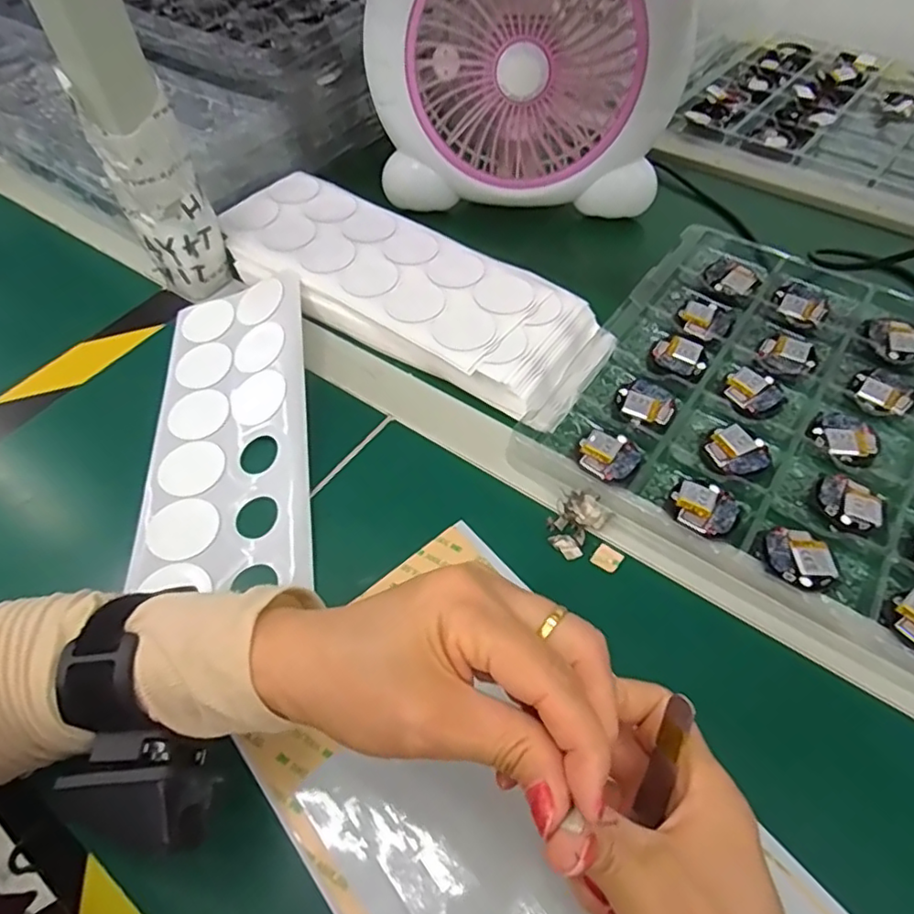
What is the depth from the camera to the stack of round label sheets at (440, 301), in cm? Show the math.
Opposite edges: (235, 205), (591, 379)
Actual size across the view ≈ 31.5 cm
Apparent size = √((591 − 235)² + (379 − 205)²) = 396 px
Focal length ≈ 610 px
Depth = focal length × actual size / apparent size = 610 × 31.5 / 396 = 48.5 cm
